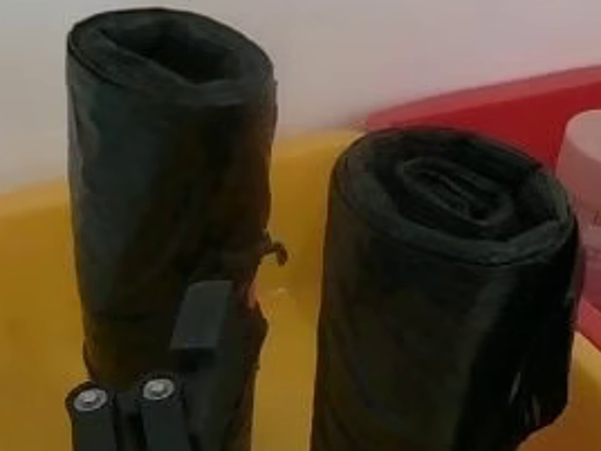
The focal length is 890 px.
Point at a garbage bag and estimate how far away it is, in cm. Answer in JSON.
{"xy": [451, 234], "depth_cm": 15.5}
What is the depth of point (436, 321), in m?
0.159
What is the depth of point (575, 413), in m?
0.281
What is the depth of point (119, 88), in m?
0.190
